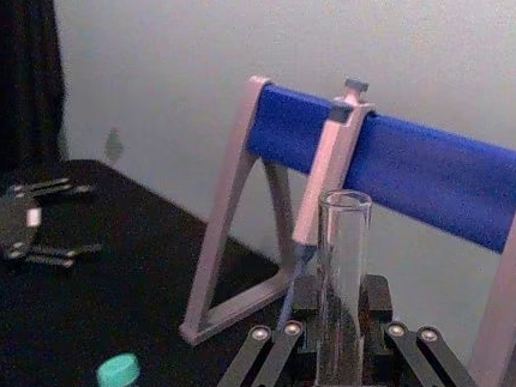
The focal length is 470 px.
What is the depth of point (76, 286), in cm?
55.4
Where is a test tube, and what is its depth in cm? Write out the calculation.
Location: (343, 209)
Edge pixels: (320, 286), (360, 288)
Apparent size = √((360 - 320)² + (288 - 286)²) = 40 px
Real size ≈ 1.2 cm
Depth = focal length × real size / apparent size = 470 × 1.2 / 40 = 14.1 cm
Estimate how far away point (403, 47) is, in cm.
47.1
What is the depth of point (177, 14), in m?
0.699
